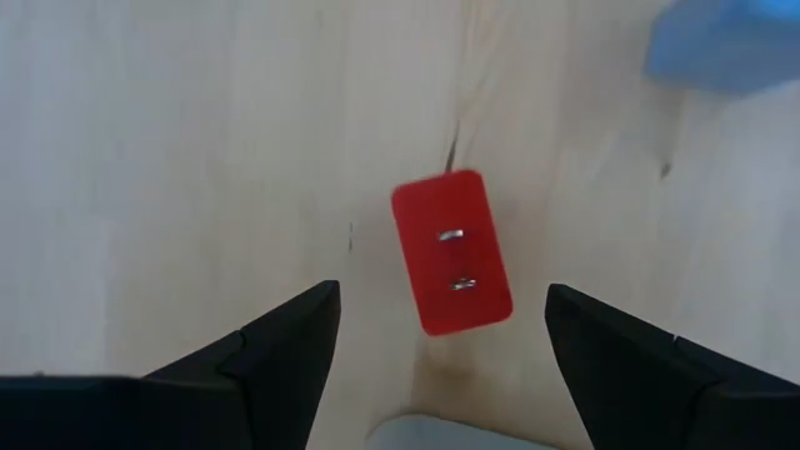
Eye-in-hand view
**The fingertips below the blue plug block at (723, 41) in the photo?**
Yes.

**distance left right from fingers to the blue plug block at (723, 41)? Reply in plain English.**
To line the gripper up with the blue plug block at (723, 41), it needs to move 3.7 in right.

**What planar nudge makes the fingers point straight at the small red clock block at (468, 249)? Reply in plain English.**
The planar move that aligns the end effector with the small red clock block at (468, 249) is 0.4 in right and 0.2 in up.

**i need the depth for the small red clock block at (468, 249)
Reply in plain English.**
The depth of the small red clock block at (468, 249) is 5.0 in.

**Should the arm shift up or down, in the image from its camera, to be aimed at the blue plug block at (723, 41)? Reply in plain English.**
In this camera frame, the fingers aim at the blue plug block at (723, 41) once they move up.

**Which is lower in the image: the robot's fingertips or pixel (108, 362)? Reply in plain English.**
Pixel (108, 362) is lower in the image.

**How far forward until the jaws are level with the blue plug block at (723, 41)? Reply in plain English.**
For the fingertips to be even with the blue plug block at (723, 41), the arm must advance 1.9 in.

